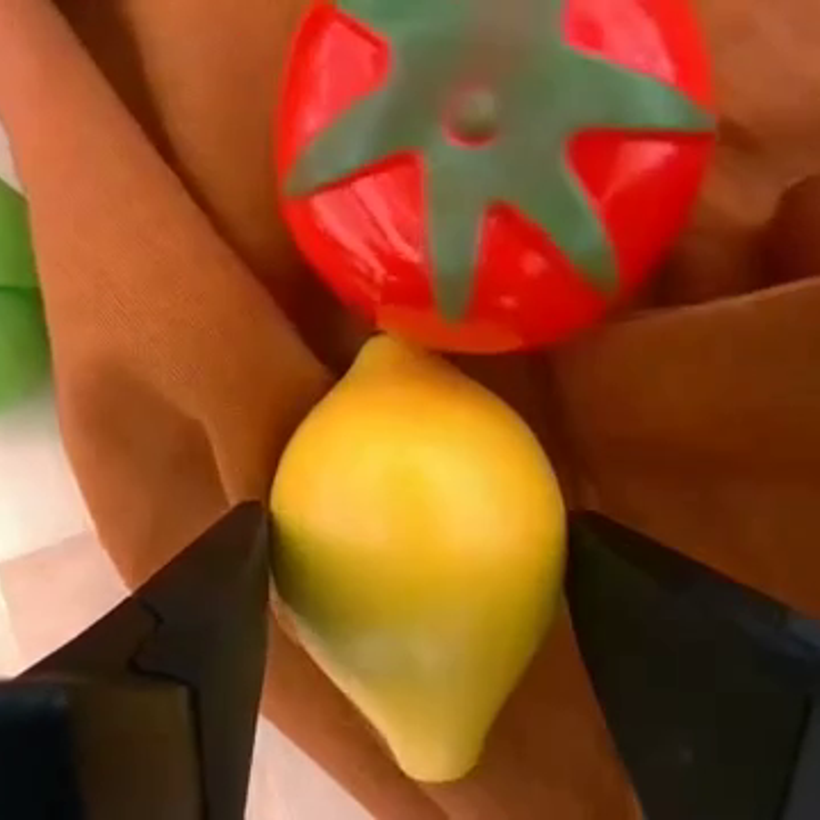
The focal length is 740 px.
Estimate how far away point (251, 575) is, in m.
0.085
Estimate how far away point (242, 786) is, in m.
0.087
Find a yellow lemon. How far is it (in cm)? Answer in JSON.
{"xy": [417, 536], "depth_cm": 8.8}
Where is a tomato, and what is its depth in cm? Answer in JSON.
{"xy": [488, 158], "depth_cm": 7.5}
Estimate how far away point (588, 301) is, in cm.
8.3
